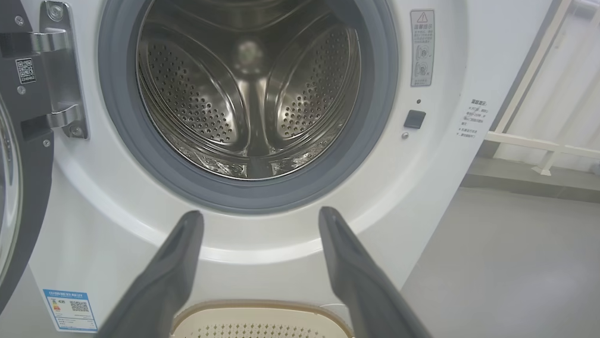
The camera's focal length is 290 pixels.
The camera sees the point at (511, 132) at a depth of 157.4 cm.
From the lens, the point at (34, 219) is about 26.2 cm away.
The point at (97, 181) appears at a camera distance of 34.7 cm.
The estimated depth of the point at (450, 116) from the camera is 38.0 cm.
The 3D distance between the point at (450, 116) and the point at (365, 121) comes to 10.2 cm.
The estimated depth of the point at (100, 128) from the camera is 32.2 cm.
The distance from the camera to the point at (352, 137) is 39.3 cm.
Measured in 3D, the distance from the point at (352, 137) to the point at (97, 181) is 33.5 cm.
